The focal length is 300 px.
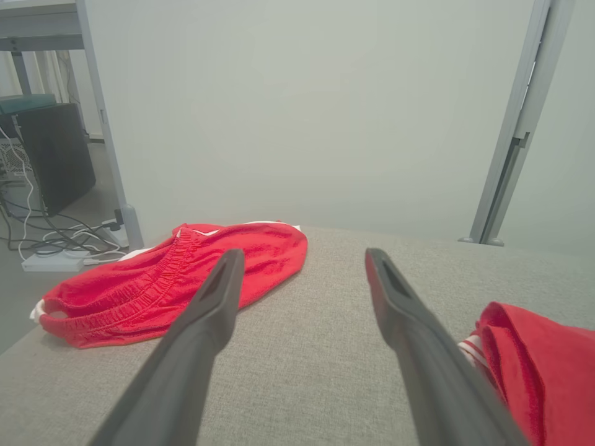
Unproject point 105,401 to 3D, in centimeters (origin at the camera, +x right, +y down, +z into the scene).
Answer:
(-14.2, 13.2, 22.0)

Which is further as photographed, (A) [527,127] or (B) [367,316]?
(A) [527,127]

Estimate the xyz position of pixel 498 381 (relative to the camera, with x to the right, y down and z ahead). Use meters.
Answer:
(0.131, 0.103, 0.184)

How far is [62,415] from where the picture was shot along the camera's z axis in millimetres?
211

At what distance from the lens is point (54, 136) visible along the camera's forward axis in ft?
4.852

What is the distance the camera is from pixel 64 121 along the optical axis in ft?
5.148

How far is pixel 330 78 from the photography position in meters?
0.676

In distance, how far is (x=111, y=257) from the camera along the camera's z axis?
3.558ft

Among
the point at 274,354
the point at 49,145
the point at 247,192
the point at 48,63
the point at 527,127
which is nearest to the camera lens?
the point at 274,354

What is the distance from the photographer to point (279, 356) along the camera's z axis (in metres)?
0.249

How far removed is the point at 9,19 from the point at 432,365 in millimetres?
1193

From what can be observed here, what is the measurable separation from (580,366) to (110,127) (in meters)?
0.999

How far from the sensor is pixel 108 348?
26.5 cm

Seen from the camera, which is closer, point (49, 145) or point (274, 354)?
point (274, 354)

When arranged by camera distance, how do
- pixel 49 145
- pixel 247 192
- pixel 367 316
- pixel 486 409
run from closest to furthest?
pixel 486 409 < pixel 367 316 < pixel 247 192 < pixel 49 145

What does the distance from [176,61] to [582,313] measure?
85.7cm

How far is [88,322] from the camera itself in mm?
260

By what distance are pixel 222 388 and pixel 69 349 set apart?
152mm

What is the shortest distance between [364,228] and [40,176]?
1.444 meters

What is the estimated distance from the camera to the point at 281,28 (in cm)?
65.6

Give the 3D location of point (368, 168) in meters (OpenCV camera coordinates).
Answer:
(0.173, -0.130, 0.734)

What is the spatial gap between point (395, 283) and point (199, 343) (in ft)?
0.181
